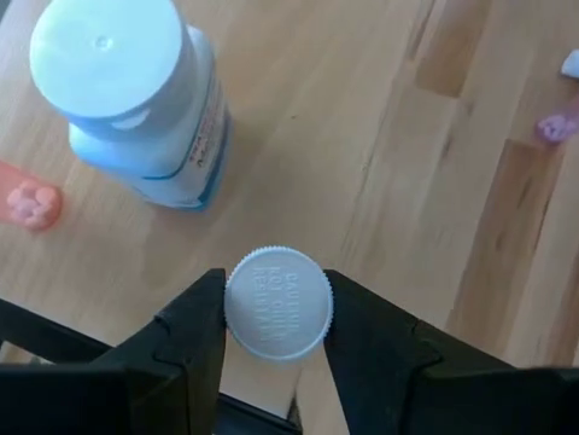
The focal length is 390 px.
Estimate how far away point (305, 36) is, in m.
0.177
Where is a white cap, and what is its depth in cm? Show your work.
Position in the image: (278, 301)
Edges: (279, 247), (279, 361)
Apparent size = 361 - 247 = 114 px
Physical size ~ 2.6 cm
Depth = focal length * physical size / apparent size = 390 * 2.6 / 114 = 8.9 cm
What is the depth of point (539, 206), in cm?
29.6
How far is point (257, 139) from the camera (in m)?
0.172
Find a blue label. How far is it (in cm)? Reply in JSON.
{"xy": [187, 177], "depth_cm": 13.0}
